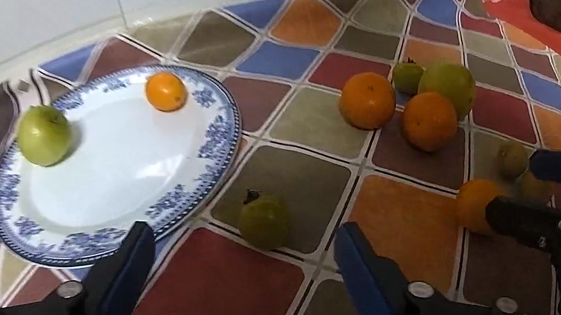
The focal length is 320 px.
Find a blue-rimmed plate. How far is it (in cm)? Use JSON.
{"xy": [139, 162], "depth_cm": 22.2}
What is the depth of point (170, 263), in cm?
16.4
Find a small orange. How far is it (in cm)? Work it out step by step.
Position in the image: (165, 89)
Edge pixels: (152, 105), (179, 78)
Apparent size = √((179 - 152)² + (105 - 78)²) = 38 px
Real size ≈ 3.1 cm
Depth = focal length × real size / apparent size = 320 × 3.1 / 38 = 26.1 cm
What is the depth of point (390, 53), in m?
0.305
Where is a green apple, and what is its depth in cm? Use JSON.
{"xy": [43, 136], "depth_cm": 21.3}
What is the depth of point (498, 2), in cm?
40.4
